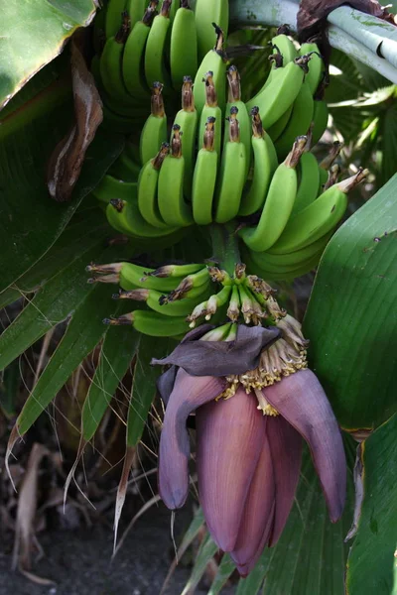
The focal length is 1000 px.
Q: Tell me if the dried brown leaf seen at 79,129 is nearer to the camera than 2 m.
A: yes
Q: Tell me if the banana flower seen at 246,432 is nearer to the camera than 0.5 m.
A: no
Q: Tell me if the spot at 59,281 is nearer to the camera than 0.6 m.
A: no
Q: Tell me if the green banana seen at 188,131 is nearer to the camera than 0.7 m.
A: no
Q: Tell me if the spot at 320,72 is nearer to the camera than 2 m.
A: yes
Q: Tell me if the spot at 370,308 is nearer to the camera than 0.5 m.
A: no
